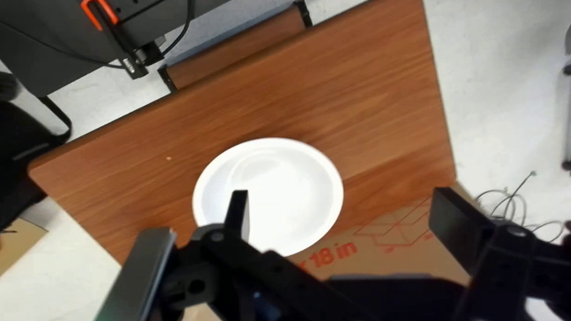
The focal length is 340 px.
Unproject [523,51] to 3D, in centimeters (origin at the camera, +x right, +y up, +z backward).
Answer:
(87.8, 40.4, -125.3)

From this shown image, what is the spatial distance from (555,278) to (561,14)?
1.508 meters

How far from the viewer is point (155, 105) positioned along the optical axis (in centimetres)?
44.5

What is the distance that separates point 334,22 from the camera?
16.69 inches

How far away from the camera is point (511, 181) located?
5.083ft

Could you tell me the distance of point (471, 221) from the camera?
5.07 inches

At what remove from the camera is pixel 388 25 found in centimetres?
43.1

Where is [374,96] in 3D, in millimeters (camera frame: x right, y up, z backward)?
(125, 91, -475)

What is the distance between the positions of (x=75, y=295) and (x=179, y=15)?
5.258 ft

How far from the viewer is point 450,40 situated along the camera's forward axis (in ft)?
3.962

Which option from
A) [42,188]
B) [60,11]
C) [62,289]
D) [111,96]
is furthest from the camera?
[62,289]

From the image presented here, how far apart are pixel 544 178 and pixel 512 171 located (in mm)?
182

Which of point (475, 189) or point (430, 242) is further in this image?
point (475, 189)

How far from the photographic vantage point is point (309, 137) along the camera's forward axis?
496 mm

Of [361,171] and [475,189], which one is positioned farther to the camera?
[475,189]

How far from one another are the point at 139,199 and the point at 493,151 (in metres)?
1.465

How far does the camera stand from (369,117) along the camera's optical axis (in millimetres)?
491

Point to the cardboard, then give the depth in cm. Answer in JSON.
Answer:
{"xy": [393, 260], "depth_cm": 52.1}
